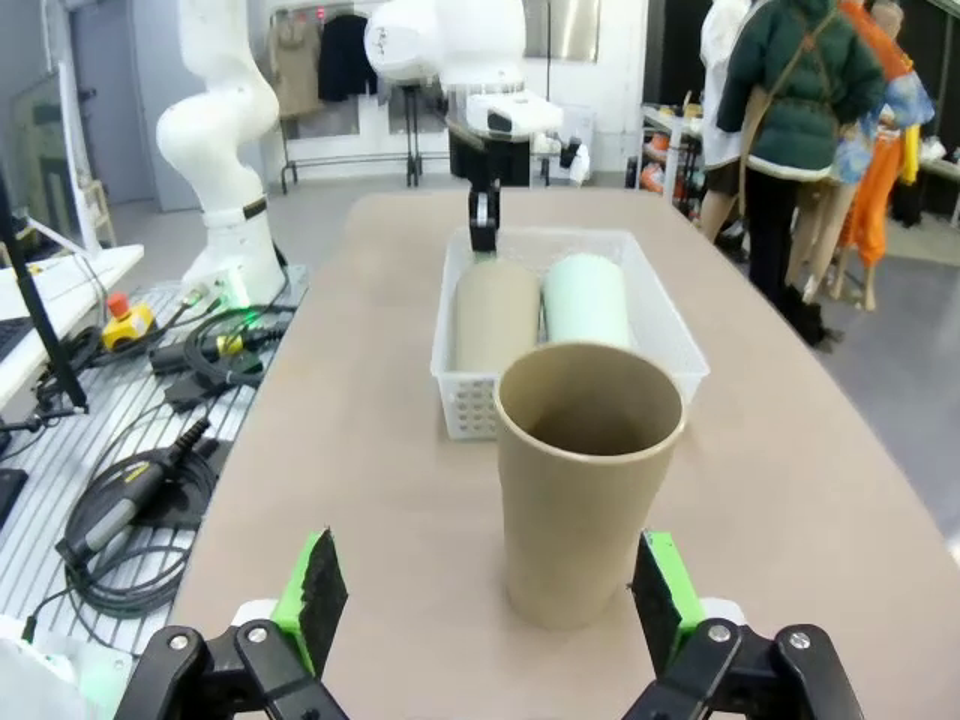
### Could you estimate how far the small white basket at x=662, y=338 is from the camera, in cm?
It's 48.7cm away.

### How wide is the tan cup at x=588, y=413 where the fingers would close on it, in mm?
71mm, roughly.

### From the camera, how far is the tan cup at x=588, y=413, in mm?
Looks like 286mm.

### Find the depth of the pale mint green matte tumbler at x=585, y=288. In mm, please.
That's 474mm.

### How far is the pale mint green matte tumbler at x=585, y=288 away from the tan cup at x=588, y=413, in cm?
21.5cm

